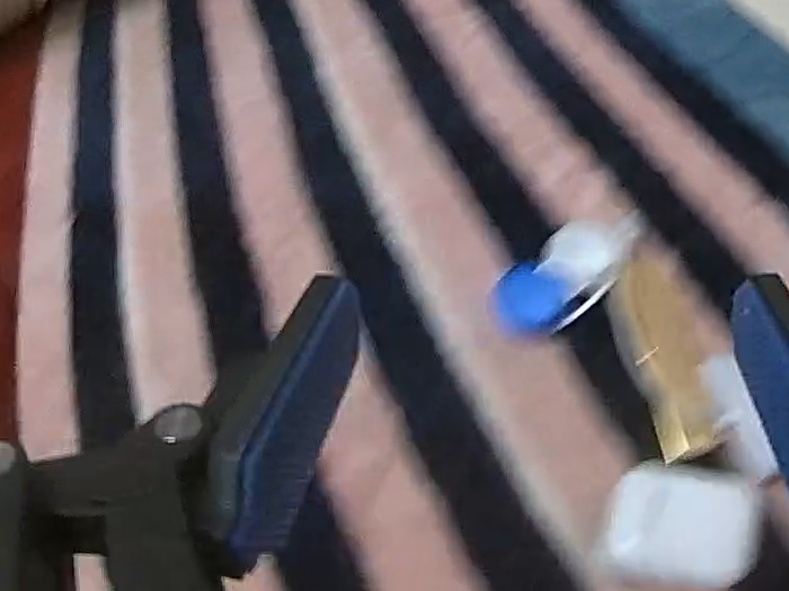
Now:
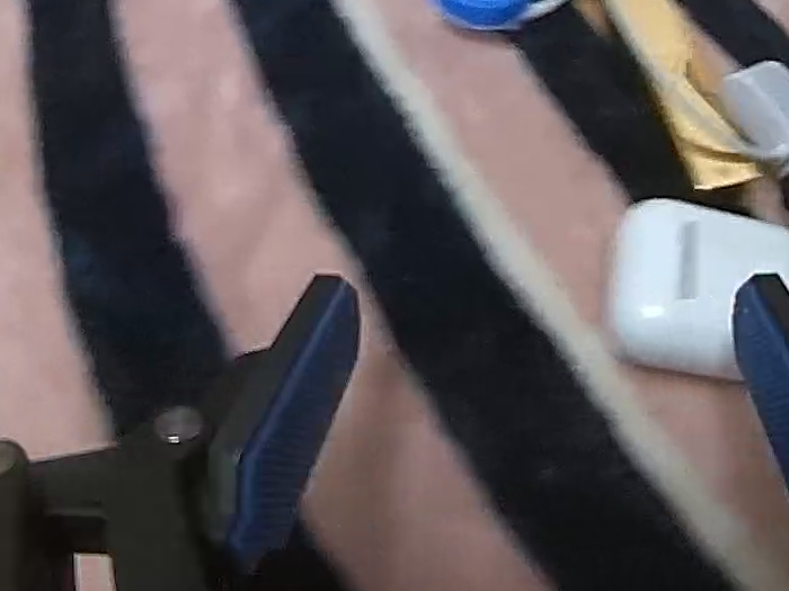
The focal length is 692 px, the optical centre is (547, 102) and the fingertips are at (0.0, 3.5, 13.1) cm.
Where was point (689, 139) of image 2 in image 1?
[672, 417]
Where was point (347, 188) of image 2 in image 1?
[438, 450]
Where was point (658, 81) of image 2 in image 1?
[654, 372]
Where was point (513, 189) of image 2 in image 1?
[546, 454]
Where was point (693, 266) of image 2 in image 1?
[658, 518]
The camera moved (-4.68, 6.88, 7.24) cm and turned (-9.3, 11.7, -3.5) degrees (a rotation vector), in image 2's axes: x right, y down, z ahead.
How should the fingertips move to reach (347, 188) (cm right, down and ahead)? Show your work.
In image 1: (438, 450)
Lens distortion: too large to triangulate
Depth by eye ≈ 16.3 cm
Right of the camera ≈ -4.9 cm
Down from the camera ≈ 2.1 cm
From the fingertips = (right, down, depth) - fingertips = (-4.9, 2.1, 16.3) - (0.0, 3.5, 13.1) = (-4.9, -1.4, 3.2) cm
Between the fingers? no
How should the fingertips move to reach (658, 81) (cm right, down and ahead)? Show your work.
In image 1: (654, 372)
Lens distortion: too large to triangulate
Depth by eye ≈ 19.1 cm
Right of the camera = (x - centre x) × depth / focal length = (658 - 547) × 19.1 / 692 = 3.1 cm
Down from the camera = (y - centre y) × depth / focal length = (81 - 102) × 19.1 / 692 = -0.6 cm
From the fingertips = (right, down, depth) - fingertips = (3.1, -0.6, 19.1) - (0.0, 3.5, 13.1) = (3.1, -4.1, 6.0) cm
Between the fingers? no
